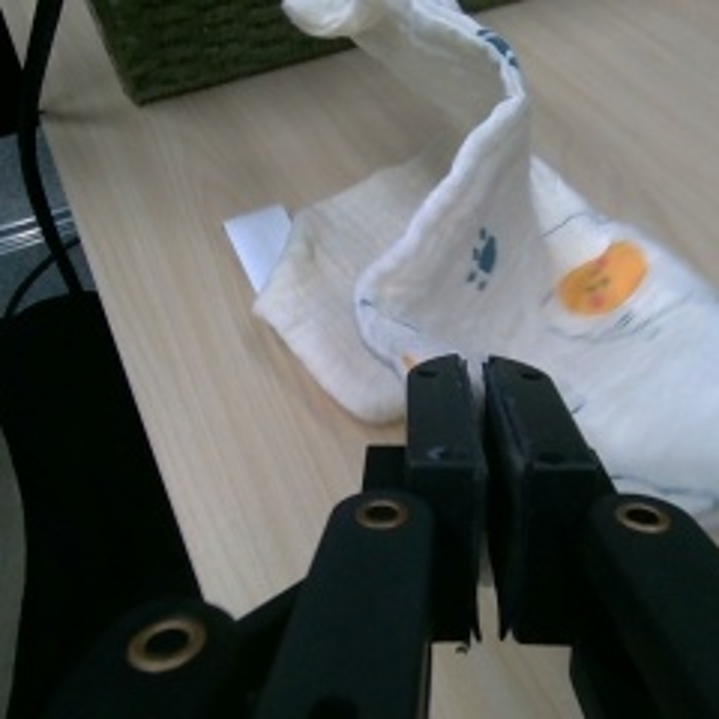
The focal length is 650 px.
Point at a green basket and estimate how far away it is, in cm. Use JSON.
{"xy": [190, 46], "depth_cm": 37.5}
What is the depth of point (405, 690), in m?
0.046
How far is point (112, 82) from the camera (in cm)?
40.6
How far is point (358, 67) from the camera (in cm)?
40.6
